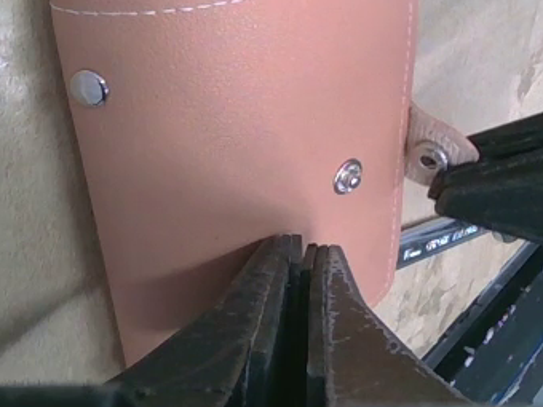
1. The spot at pixel <518, 189> from the spot at pixel <40, 86>, distance?
[A] 15.2 cm
[B] 10.6 cm
B
2. How far off is the spot at pixel <411, 355> from whoever took this picture?
[A] 8.6 cm
[B] 26.5 cm
[C] 4.9 cm
[D] 15.1 cm
A
3. The spot at pixel <31, 10> is how far from the camera?
[A] 20.1 cm
[B] 3.9 cm
[C] 11.7 cm
[D] 6.8 cm
C
4. What distance is the spot at pixel <40, 86> from the camera at?
[A] 12.4 cm
[B] 6.1 cm
[C] 24.8 cm
[D] 50.0 cm
A
5. The spot at pixel <71, 203> to the spot at pixel <503, 3>, how far?
[A] 27.3 cm
[B] 41.0 cm
[C] 61.8 cm
[D] 18.1 cm
D
6. Looking at this photo, is the spot at pixel <71, 203> or the spot at pixel <503, 3> farther from where the picture was taken?
[A] the spot at pixel <503, 3>
[B] the spot at pixel <71, 203>
A
